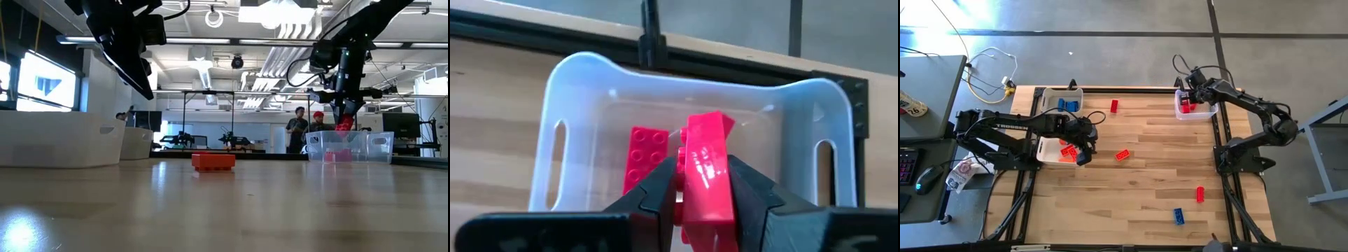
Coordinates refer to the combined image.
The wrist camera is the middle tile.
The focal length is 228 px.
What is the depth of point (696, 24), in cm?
113.1
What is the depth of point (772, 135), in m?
0.229
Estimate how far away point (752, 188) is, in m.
0.071
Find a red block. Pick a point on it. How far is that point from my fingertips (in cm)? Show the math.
Where the fingertips would meet: at (700, 164), depth: about 10.9 cm
Red block: at (705, 162), depth: about 9.5 cm
Forward = object depth - fingertip depth = 9.5 - 10.9 = -1.4 cm
Right of the fingertips: about 0.1 cm
Down from the fingertips: about -0.3 cm
Straight-line distance = sqrt(forward^2 + right^2 + down^2) = sqrt((-1.4)^2 + 0.1^2 + (-0.3)^2) = 1.4 cm
